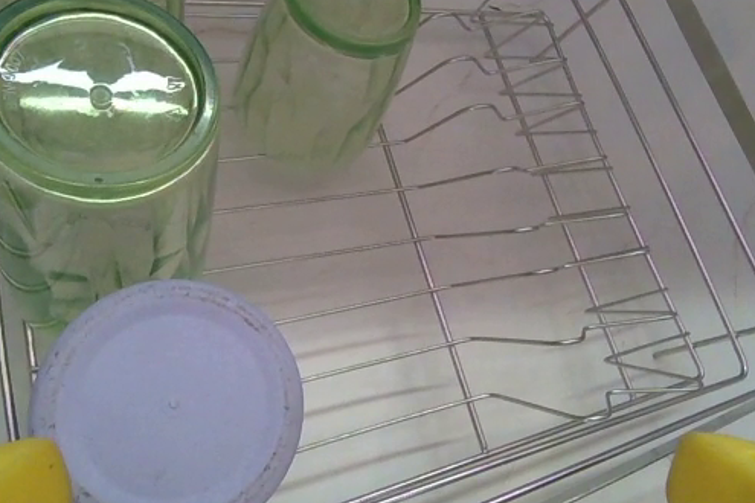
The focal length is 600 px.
Prompt: The gripper must shift which way to line up with the lavender cup at column 165, row 421, left or right?
A. left B. right
Response: A

